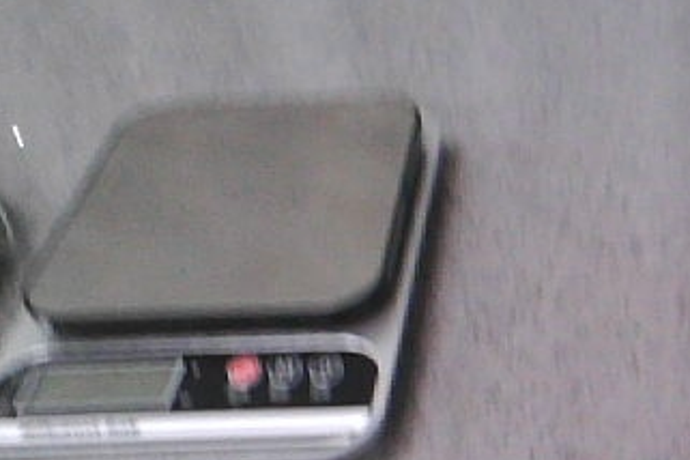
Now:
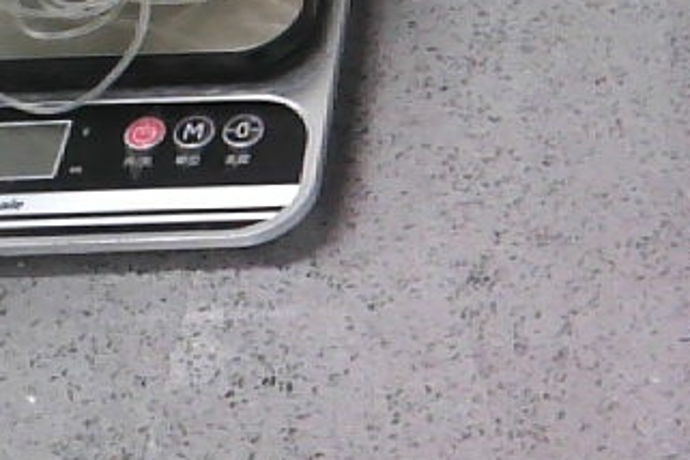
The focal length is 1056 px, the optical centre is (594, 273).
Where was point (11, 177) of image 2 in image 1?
[131, 401]
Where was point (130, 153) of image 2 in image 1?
[230, 383]
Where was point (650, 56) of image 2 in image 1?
[661, 312]
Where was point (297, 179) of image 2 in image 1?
[368, 409]
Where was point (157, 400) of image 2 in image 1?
out of view
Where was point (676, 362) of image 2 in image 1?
out of view
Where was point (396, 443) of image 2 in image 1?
out of view
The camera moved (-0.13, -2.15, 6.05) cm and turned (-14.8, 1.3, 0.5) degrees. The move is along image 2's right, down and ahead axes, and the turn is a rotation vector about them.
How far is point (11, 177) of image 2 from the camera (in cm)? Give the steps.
In image 1: (131, 401)
Lens distortion: small
Without the rotation = (131, 401) rotated by (14.8, -1.3, -0.5) degrees = (101, 131)
Parallax in x = 101 - 11 = 90 px
Pixels from centre = 101 - 594 = -493 px
Depth = (focal length * move right - pixels from centre * move ahead) / parallax = (1056 * (-0.13) - (-493) * 6.05) / 90 = (-137.28 - (-2982.65)) / 90 = 2845.37 / 90 = 31.6 cm
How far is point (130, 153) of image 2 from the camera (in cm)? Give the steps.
In image 1: (230, 383)
Lens distortion: small
Without the rotation = (230, 383) rotated by (14.8, -1.3, -0.5) degrees = (200, 112)
Parallax in x = 200 - 130 = 70 px
Pixels from centre = 200 - 594 = -394 px
Depth = (focal length * move right - pixels from centre * move ahead) / parallax = (1056 * (-0.13) - (-394) * 6.05) / 70 = (-137.28 - (-2383.7)) / 70 = 2246.42 / 70 = 32.1 cm
